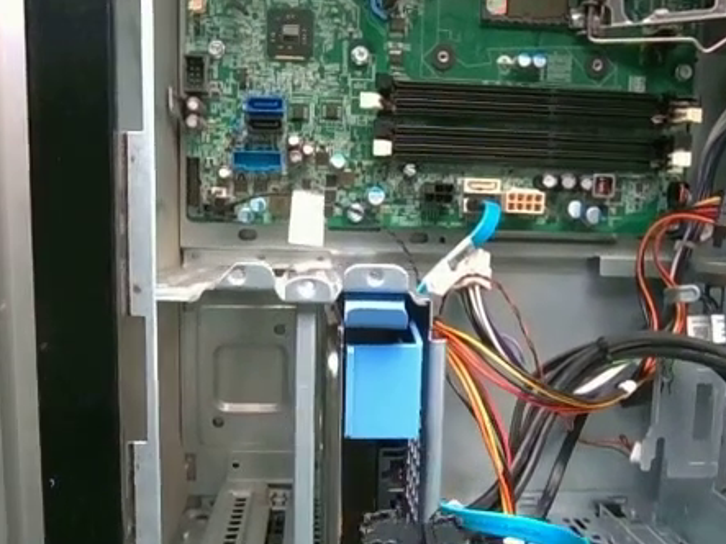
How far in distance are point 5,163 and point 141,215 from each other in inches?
7.92

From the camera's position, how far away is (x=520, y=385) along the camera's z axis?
0.26m

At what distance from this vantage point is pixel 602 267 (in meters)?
0.33

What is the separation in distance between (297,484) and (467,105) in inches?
7.98

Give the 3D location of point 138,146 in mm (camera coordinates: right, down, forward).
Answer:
(-54, -30, 159)

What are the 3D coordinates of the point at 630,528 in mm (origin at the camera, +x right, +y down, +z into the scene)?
(141, 135, 332)

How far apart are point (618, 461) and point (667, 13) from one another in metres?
0.23

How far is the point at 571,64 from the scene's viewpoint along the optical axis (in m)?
0.32

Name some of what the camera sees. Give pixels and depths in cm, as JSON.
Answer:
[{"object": "disk", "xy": [379, 384], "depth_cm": 17.8}]

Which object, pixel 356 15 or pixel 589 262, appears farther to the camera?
pixel 589 262

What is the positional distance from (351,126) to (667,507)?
254 millimetres

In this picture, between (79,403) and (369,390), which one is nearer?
(79,403)

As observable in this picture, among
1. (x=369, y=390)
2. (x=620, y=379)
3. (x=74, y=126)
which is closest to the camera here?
(x=74, y=126)

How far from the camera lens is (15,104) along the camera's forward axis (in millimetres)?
314

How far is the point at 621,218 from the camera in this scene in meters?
0.33

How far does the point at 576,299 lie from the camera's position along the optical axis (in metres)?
0.34

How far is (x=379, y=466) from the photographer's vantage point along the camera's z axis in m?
0.18

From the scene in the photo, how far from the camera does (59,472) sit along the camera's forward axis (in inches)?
6.11
